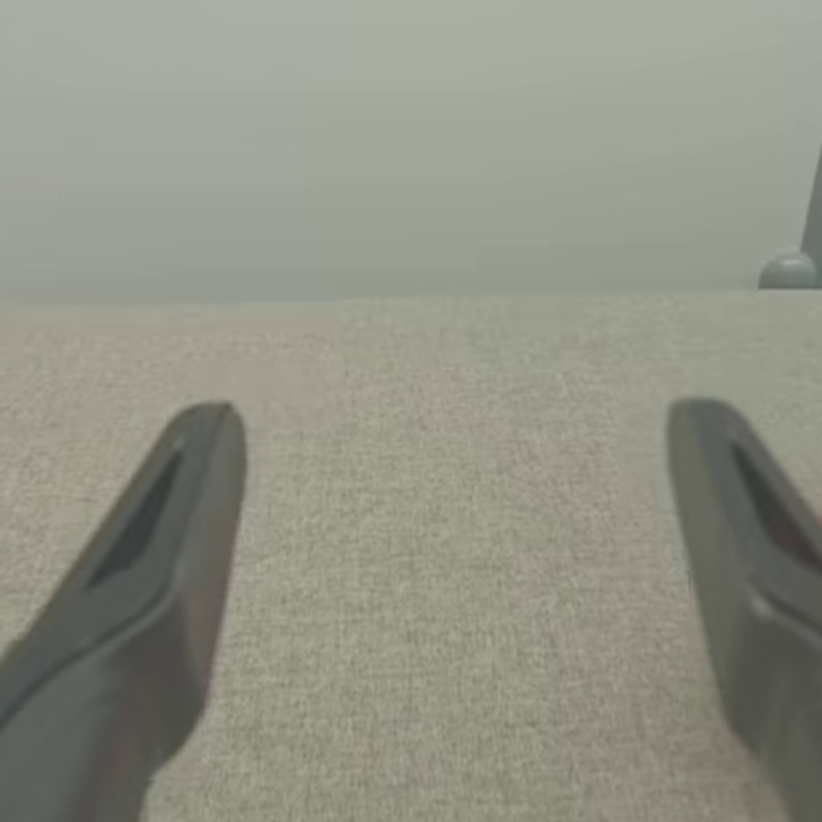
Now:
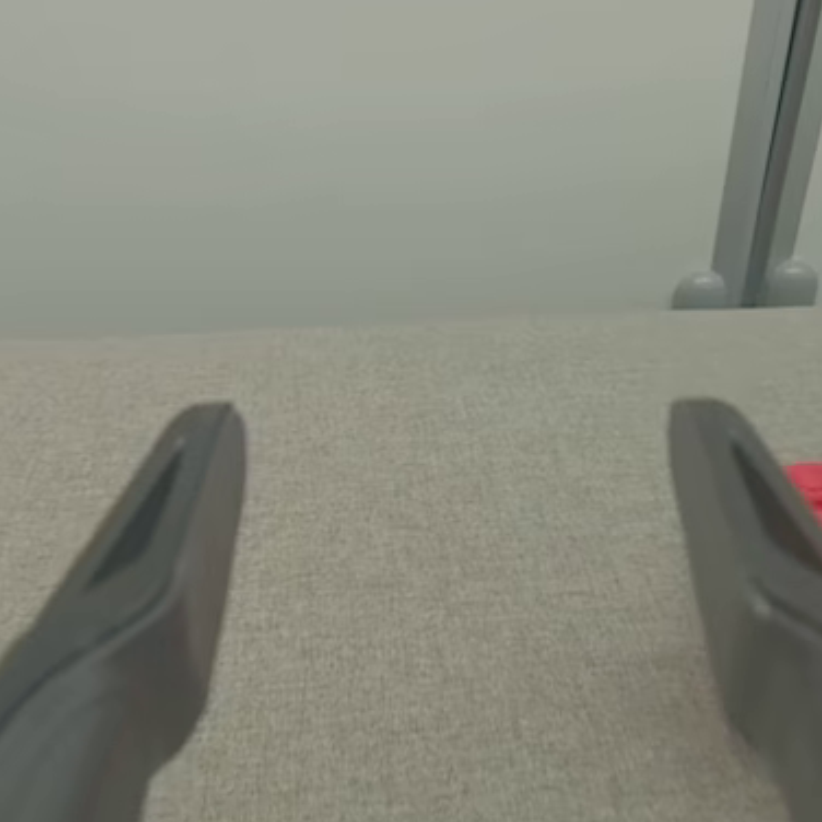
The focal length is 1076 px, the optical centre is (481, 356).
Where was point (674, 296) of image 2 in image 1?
[762, 276]
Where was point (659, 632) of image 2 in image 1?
hidden
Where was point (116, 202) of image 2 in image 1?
[193, 169]
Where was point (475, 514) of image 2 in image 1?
[582, 495]
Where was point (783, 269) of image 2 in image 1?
out of view
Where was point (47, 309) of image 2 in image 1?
[121, 277]
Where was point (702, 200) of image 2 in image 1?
[793, 177]
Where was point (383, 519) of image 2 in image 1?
[486, 497]
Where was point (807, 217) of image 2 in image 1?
out of view
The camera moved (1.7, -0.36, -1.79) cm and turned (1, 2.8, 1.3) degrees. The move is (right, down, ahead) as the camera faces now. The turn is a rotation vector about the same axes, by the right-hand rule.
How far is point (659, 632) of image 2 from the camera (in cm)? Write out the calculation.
Match in image 1: hidden, so can't triangulate
Depth by eye ~ 28.5 cm
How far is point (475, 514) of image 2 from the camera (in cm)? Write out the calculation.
Match in image 1: (582, 495)
Lens distortion: small
Without the rotation = (582, 495) rotated by (-1, -2.8, -1.3) degrees = (533, 512)
Disparity in x = 533 - 475 = 58 px
Pixels from centre = 533 - 481 = 52 px
Depth = (focal length * move right - pixels from centre * move ahead) / disparity = (1076 * 1.7 - 52 * (-1.79)) / 58 = (1829.2 - (-93.08)) / 58 = 1922.28 / 58 = 33.1 cm
